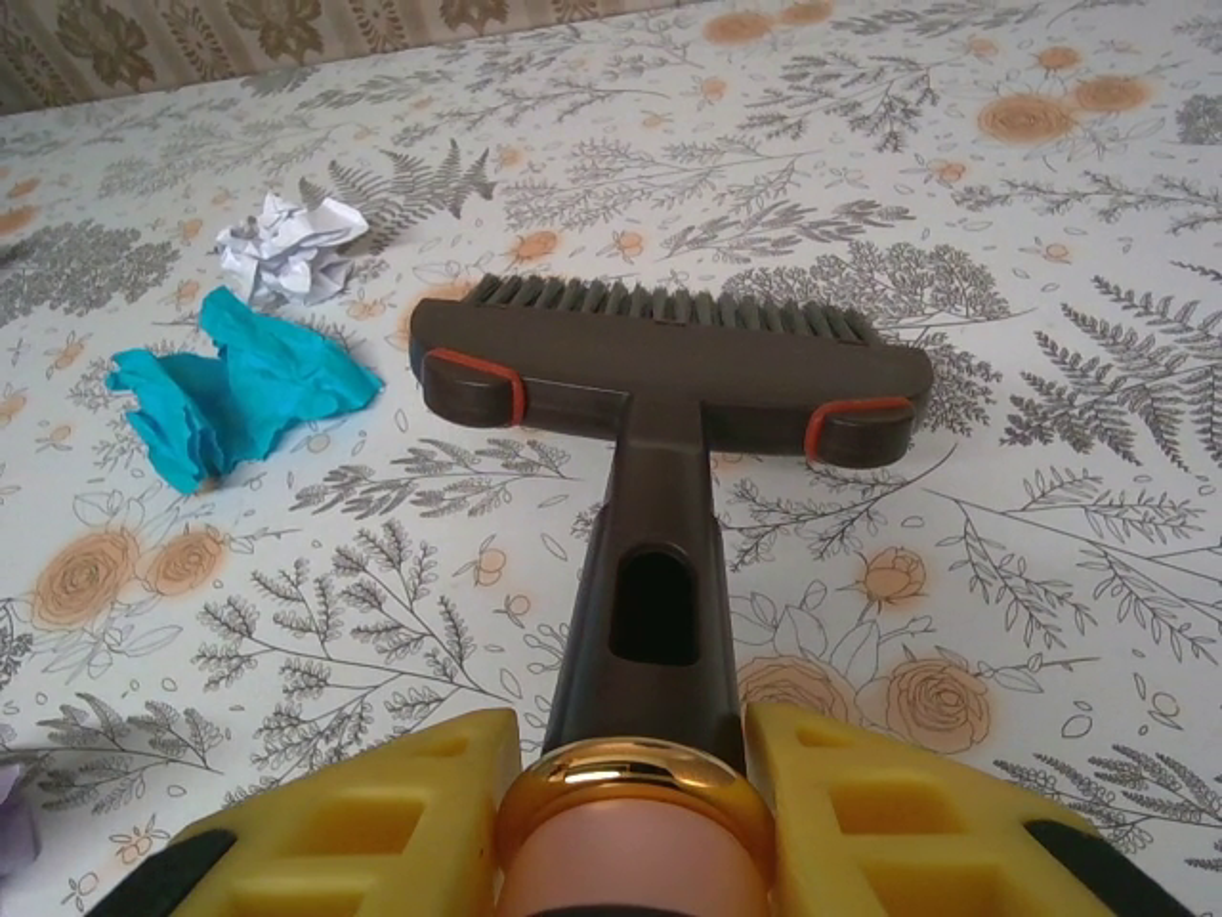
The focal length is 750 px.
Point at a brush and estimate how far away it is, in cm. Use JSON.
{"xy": [669, 373], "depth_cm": 18.1}
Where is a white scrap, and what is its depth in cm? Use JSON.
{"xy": [287, 243], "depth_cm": 33.5}
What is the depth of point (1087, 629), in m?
0.207
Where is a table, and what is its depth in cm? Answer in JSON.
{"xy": [1068, 575], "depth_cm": 21.6}
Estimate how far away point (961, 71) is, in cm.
37.5
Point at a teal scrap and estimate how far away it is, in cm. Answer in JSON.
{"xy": [239, 392], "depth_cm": 30.5}
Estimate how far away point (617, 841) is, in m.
0.067
